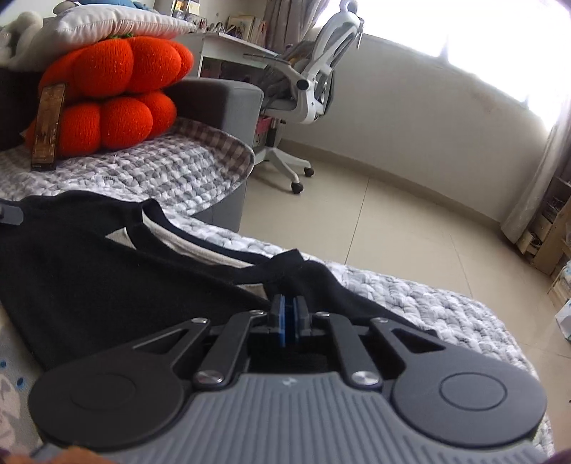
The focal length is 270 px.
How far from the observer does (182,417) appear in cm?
4.1

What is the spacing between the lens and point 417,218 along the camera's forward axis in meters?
1.534

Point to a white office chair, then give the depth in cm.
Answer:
[310,89], 109.4 cm

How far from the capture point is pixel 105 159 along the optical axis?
1.276 ft

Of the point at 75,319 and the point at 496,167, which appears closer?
the point at 75,319

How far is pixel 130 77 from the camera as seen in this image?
0.369m

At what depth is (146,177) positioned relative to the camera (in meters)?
0.395

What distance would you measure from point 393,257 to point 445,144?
124.0cm

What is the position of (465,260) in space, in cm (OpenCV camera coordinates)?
(98.1, 12.9, 121.7)

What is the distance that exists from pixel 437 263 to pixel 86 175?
4.332 feet

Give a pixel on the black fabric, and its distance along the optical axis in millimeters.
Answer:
(89, 281), 143 millimeters

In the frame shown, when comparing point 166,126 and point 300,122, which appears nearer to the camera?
point 166,126

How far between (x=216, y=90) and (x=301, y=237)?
2.200 ft

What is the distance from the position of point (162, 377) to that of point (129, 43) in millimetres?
574

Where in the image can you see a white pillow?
(106, 26)

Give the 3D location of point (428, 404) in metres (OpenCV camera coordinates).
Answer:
(0.030, 0.036, 0.042)

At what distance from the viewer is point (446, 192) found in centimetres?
182.9

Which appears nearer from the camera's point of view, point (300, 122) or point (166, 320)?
point (166, 320)

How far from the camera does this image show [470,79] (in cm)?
137.2

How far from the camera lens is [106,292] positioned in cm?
14.2
